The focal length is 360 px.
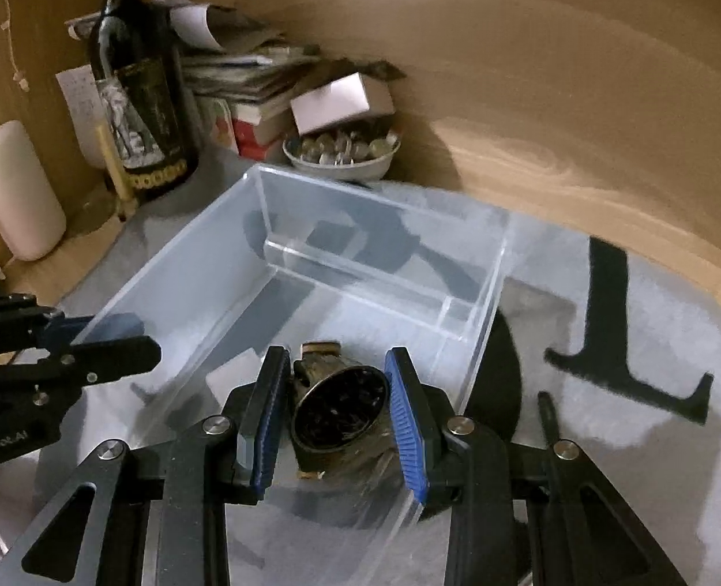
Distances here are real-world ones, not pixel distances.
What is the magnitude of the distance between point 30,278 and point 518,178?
20.54 inches

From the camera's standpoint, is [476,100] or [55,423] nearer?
[55,423]

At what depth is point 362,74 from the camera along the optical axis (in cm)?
26.8

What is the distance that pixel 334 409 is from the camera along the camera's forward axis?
11.3 cm

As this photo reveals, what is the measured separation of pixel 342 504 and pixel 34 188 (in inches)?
15.71

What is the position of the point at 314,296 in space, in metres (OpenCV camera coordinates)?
(-0.031, 0.002, 0.241)

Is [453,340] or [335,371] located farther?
[453,340]

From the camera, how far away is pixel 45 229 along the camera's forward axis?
26.9 centimetres

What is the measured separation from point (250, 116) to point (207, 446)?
28.5 centimetres

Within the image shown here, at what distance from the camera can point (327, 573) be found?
0.430ft

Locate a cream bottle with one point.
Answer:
[15,190]

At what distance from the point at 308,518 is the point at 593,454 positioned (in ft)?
0.54

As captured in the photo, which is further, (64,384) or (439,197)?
(439,197)

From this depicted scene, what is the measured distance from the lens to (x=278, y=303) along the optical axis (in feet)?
0.78

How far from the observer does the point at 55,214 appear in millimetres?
280

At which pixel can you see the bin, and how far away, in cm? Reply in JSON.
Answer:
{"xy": [206, 259], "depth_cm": 19.5}

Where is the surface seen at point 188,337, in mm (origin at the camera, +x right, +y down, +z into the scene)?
(-106, 29, 201)

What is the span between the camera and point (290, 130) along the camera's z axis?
30.9cm

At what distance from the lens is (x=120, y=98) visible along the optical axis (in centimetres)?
19.9
